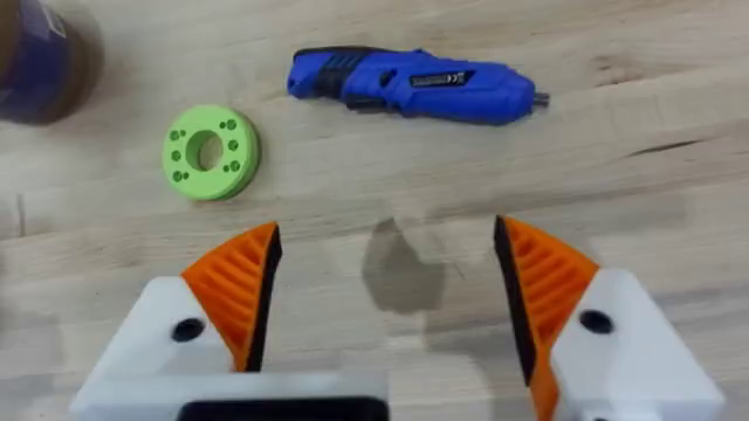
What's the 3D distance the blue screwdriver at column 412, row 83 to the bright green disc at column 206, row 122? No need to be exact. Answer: 19 cm.
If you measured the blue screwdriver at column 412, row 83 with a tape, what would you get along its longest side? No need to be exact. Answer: 22 cm.
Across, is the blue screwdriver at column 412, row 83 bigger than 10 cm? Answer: Nope.
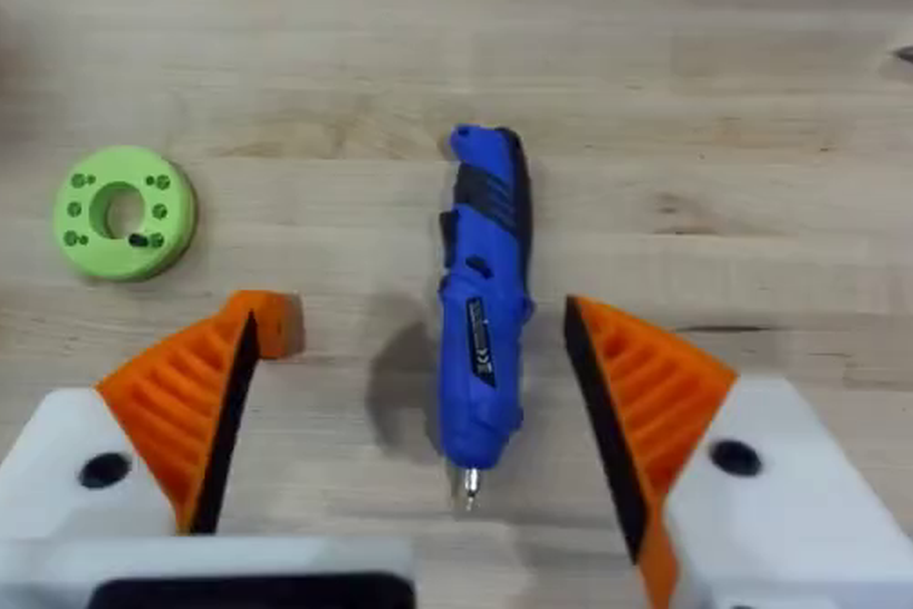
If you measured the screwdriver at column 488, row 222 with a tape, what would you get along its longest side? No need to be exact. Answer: 20 cm.
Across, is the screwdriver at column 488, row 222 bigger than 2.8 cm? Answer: Yep.
